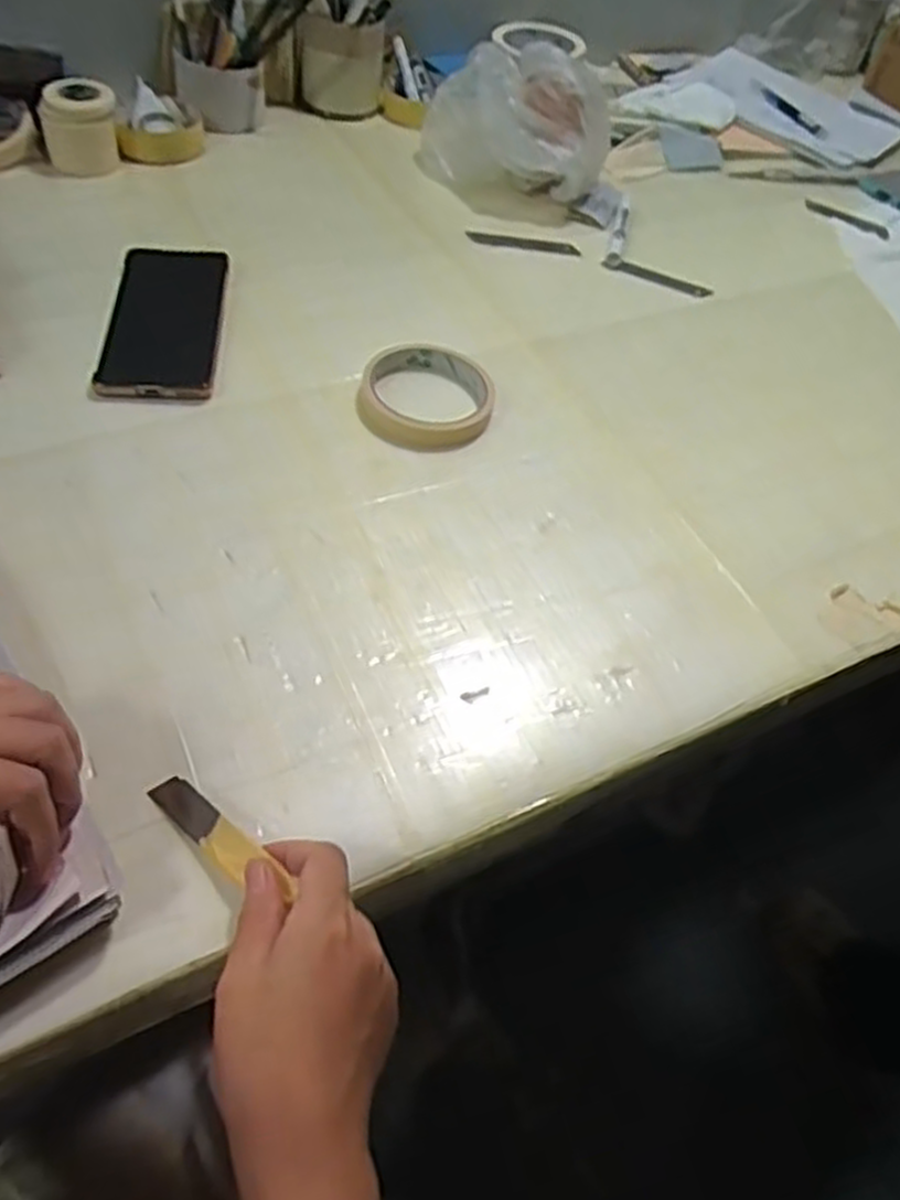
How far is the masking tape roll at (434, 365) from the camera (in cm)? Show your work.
Edge pixels: (355, 400), (494, 400)
Actual size ≈ 9.9 cm
Apparent size = 494 - 355 = 139 px
Focal length ≈ 870 px
Depth = focal length · actual size / apparent size = 870 · 9.9 / 139 = 62.0 cm
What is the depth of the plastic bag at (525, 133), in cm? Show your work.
Edge pixels: (423, 122), (610, 122)
Actual size ≈ 17.9 cm
Apparent size = 610 - 423 = 187 px
Depth = focal length · actual size / apparent size = 870 · 17.9 / 187 = 83.3 cm
